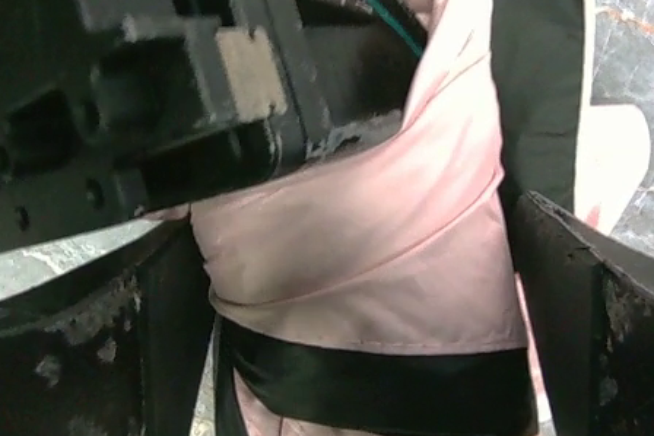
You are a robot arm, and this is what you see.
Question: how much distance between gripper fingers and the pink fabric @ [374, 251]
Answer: 44 millimeters away.

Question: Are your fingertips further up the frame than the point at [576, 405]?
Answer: Yes.

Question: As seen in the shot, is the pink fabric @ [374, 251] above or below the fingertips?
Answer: The pink fabric @ [374, 251] appears below the fingertips in the shot.

